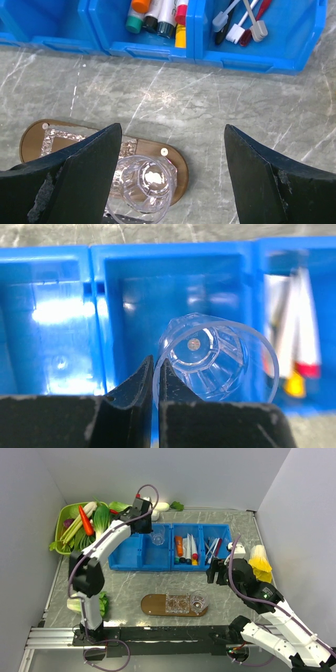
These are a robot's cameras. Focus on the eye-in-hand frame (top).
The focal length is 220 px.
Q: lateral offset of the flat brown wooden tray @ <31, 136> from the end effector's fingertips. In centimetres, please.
Maybe 26.1 centimetres left.
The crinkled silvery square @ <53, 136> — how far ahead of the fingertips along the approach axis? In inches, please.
4.1 inches in the pointing direction.
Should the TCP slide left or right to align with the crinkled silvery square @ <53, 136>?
Left, that's it.
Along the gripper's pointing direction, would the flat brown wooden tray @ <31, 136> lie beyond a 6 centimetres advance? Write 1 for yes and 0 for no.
1
